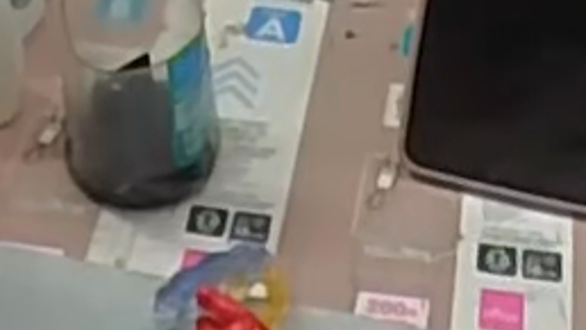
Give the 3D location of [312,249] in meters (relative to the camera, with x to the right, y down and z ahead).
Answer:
(0.006, 0.027, 0.448)

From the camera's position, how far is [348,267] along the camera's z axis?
1.454 feet

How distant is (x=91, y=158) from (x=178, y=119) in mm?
38

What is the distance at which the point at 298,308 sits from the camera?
0.430 metres

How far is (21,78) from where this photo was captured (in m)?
0.485

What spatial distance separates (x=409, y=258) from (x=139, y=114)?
9.9cm

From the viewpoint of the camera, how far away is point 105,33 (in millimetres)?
515

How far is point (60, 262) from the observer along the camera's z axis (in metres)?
0.439

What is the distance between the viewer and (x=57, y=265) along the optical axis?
0.437m

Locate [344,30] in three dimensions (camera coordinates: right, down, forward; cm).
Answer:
(2.0, -5.1, 53.1)

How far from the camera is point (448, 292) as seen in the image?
0.437m

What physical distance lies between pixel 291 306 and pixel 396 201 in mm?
59

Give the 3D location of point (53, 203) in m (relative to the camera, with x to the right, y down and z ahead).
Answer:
(-0.080, 0.013, 0.459)

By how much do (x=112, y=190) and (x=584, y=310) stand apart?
0.514 feet

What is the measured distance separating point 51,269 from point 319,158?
4.03 inches

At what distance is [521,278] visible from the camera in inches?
17.44

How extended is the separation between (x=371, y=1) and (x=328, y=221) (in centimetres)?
12.0

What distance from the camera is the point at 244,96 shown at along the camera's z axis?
0.500 meters
